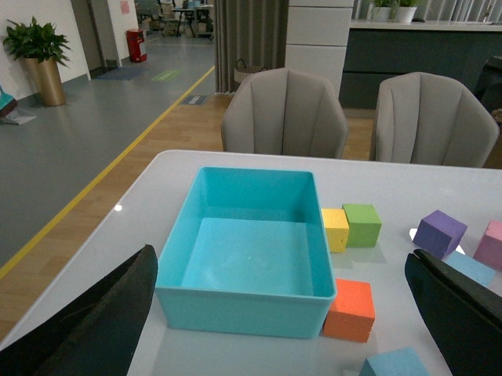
fingertip approach offset of the orange cube at [349, 321] = 19.6 cm
sideways offset of the orange cube at [349, 321] from fingertips = 12.4 cm to the right
